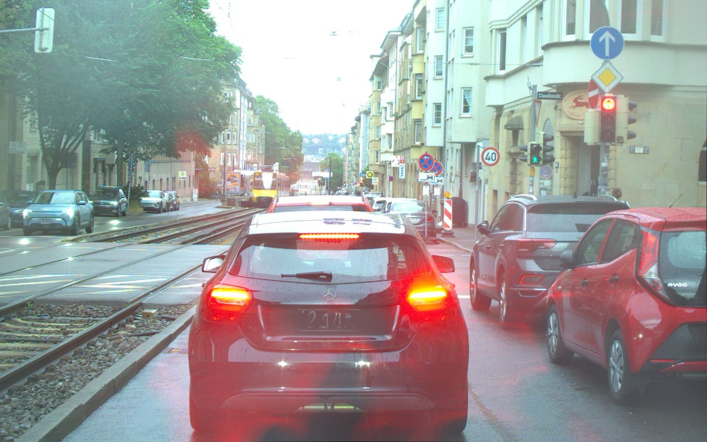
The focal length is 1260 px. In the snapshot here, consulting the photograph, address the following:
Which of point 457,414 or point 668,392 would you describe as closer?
point 457,414

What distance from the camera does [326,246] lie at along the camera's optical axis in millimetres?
7630

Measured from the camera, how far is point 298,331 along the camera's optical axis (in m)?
7.54

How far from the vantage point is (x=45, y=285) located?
62.9 ft

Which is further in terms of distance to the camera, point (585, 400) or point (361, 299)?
point (585, 400)

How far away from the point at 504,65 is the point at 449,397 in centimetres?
4210

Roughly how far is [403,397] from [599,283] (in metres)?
3.24

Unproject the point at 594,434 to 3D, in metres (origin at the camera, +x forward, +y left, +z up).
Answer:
(8.33, -1.61, -1.43)

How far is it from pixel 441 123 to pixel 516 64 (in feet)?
82.8

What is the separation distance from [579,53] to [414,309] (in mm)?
28013

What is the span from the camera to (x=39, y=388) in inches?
413

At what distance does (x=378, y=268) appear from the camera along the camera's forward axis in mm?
7652

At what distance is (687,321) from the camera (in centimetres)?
898

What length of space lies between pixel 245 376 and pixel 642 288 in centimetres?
319

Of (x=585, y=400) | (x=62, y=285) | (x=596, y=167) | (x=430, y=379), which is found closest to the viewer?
(x=430, y=379)

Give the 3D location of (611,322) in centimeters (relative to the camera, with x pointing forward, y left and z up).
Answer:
(975, -201, -81)

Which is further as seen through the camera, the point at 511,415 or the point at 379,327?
the point at 511,415

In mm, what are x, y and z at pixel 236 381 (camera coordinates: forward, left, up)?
(7545, 687, -979)

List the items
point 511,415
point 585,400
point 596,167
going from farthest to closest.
point 596,167 → point 585,400 → point 511,415

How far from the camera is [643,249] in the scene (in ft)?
31.1

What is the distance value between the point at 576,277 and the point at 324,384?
171 inches

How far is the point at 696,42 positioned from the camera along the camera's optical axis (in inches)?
1350

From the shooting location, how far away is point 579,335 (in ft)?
35.9
